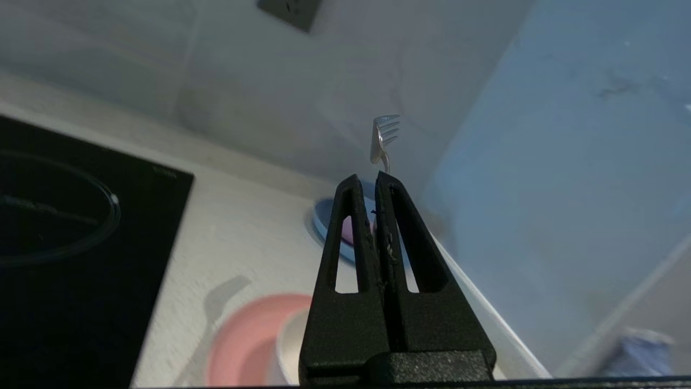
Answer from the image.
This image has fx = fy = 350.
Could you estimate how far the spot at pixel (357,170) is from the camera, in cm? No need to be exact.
It's roughly 74 centimetres from the lens.
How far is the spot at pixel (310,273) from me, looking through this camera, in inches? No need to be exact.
Its depth is about 17 inches.
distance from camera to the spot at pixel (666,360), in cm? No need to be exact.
41 centimetres or so.
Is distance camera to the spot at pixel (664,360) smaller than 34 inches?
yes
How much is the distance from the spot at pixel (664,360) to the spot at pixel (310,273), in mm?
It's about 433 millimetres.
